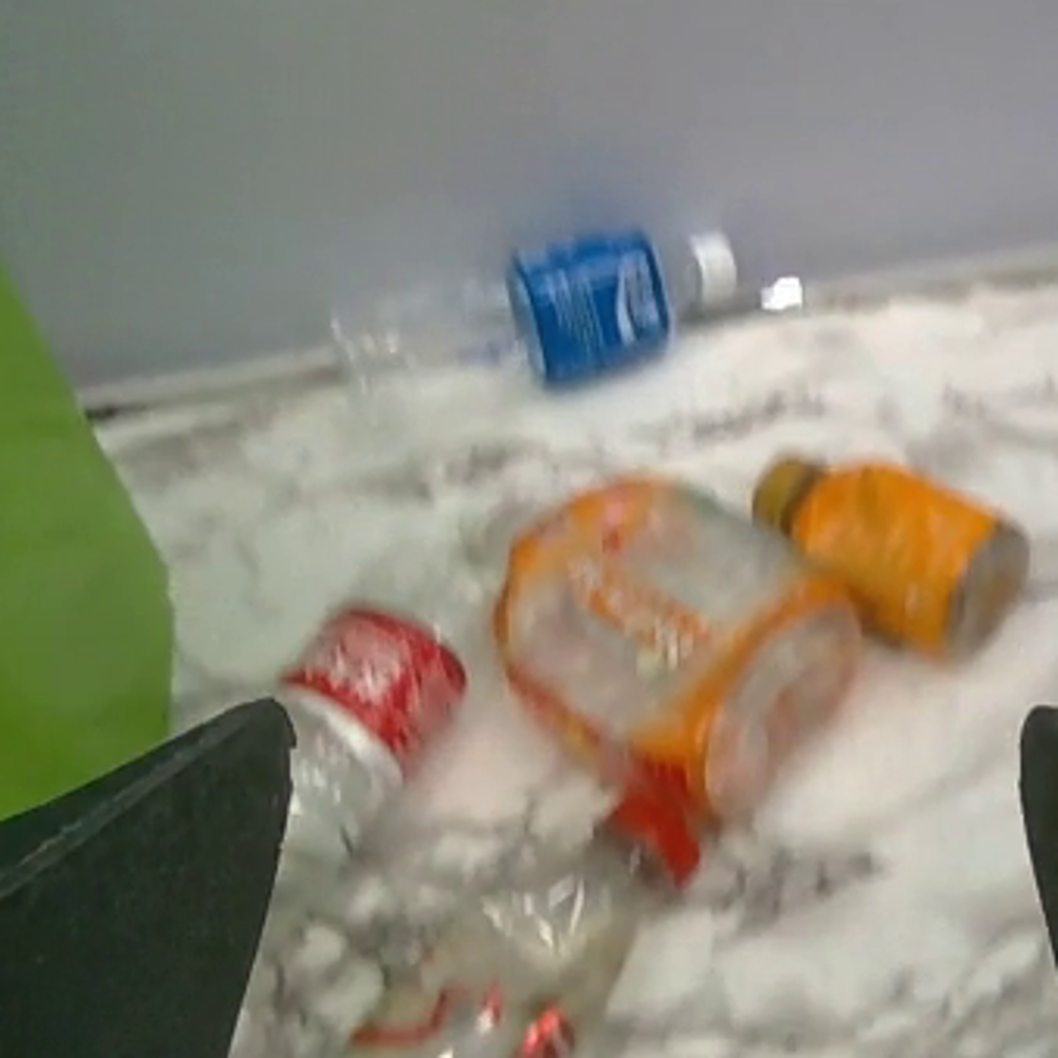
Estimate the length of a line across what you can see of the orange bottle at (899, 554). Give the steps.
Actual size: about 12.3 cm
Endpoints: (758, 481), (1007, 611)
Size in the image = sqrt((1007 - 758)^2 + (611 - 481)^2) = 281 px
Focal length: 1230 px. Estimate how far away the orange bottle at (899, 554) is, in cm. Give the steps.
Depth = focal length * actual size / size in the image = 1230 * 12.3 / 281 = 53.8 cm
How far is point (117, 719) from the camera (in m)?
0.470
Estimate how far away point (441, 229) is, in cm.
63.3
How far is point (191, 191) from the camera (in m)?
0.595
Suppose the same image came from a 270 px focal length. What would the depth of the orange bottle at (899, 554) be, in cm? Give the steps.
Depth = focal length * actual size / size in the image = 270 * 12.3 / 281 = 11.8 cm
